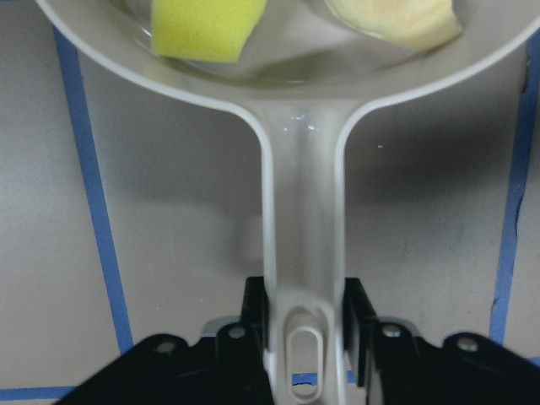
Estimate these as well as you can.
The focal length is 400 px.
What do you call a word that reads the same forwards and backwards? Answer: A word that reads the same in both directions is called a palindrome.
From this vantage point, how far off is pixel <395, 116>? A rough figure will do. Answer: 21 cm
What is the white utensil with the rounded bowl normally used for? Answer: Scooping or serving food
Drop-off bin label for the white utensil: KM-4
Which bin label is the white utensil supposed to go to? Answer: The white utensil should go to the bin labelled KM-4.
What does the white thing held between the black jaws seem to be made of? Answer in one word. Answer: Plastic
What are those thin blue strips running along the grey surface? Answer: They look like strips of blue tape.
